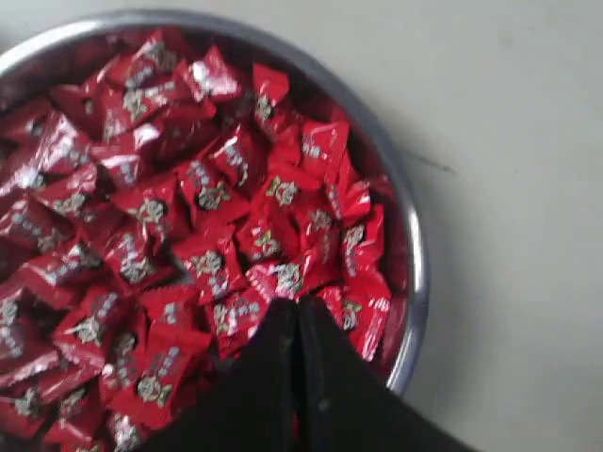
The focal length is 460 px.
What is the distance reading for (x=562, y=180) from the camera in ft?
0.762

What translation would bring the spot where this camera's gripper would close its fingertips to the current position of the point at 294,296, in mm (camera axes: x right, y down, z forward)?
(-2, 9, 91)

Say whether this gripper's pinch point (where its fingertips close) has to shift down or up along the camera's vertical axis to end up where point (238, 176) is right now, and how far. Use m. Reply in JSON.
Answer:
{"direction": "up", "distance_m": 0.046}

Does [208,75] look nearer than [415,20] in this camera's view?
Yes

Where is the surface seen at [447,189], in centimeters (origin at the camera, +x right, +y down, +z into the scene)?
(7.3, -0.8, 23.3)

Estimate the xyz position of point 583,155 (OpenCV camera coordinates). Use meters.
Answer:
(0.141, -0.025, 0.233)

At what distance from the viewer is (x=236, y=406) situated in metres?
0.070

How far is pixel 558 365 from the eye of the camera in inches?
9.03

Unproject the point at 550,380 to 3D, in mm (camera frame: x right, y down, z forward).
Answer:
(122, 86, 229)

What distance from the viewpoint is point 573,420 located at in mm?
229

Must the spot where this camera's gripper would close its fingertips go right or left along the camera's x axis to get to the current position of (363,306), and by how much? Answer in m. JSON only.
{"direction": "right", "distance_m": 0.029}

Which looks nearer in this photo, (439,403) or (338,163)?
(338,163)

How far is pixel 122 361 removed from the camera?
215 mm

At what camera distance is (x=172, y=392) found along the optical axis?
20.3cm

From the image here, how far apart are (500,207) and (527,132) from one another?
40mm

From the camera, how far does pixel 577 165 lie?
23.3cm

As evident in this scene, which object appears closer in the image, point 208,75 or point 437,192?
point 208,75

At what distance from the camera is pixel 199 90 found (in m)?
0.206

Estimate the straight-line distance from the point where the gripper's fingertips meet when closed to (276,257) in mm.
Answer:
95

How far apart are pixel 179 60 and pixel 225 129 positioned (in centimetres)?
3.6

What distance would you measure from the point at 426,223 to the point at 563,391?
0.344 feet

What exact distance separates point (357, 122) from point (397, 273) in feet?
0.226

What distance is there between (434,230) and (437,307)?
3.8cm

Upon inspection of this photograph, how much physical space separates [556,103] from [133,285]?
0.740 ft

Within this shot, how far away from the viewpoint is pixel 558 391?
0.752 ft
